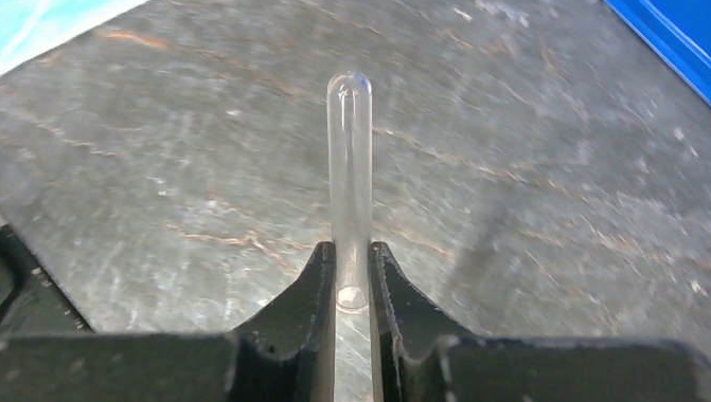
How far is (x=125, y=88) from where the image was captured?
0.32m

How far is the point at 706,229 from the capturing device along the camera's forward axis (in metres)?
0.20

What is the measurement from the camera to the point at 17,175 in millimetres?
331

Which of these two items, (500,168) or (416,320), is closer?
(416,320)

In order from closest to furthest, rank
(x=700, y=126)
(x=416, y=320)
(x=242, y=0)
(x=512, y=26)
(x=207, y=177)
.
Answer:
1. (x=416, y=320)
2. (x=700, y=126)
3. (x=512, y=26)
4. (x=207, y=177)
5. (x=242, y=0)

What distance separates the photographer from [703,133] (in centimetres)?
21.3

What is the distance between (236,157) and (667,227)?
0.763ft

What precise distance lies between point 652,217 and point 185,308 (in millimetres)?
253

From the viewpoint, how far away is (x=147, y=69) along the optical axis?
317 millimetres

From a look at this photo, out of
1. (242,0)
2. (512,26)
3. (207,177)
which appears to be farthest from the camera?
(242,0)

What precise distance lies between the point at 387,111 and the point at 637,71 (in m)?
0.13

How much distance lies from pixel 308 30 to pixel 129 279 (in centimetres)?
19.2

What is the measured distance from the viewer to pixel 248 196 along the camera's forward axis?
274 mm

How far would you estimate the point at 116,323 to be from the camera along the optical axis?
28.2 cm

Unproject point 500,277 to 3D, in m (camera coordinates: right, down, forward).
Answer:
(0.072, 0.038, 0.226)

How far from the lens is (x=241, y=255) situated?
0.27 meters

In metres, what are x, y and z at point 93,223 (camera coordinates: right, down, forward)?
(-0.173, 0.015, 0.302)

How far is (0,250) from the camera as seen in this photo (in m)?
0.32

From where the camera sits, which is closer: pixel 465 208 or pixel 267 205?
pixel 465 208

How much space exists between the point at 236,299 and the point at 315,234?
0.195 ft

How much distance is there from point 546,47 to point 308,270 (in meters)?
0.20

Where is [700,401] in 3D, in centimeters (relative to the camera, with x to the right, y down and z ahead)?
(2.4, 1.4, 3.1)
